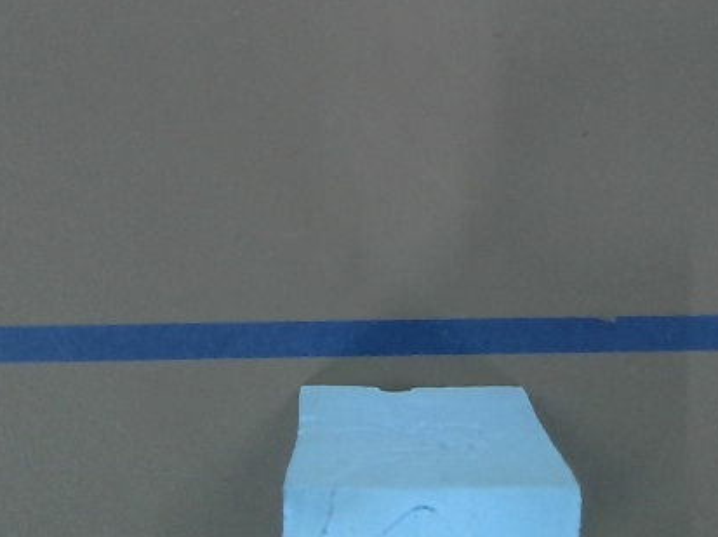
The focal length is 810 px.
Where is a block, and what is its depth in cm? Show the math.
Pixel: (421, 477)
Edge pixels: (287, 475), (572, 475)
Size in the image = 572 − 287 = 285 px
Actual size ≈ 5.9 cm
Distance = focal length × actual size ÷ size in the image = 810 × 5.9 ÷ 285 = 16.8 cm
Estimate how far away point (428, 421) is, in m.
0.196
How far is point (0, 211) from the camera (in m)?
0.214
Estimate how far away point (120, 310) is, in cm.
21.7
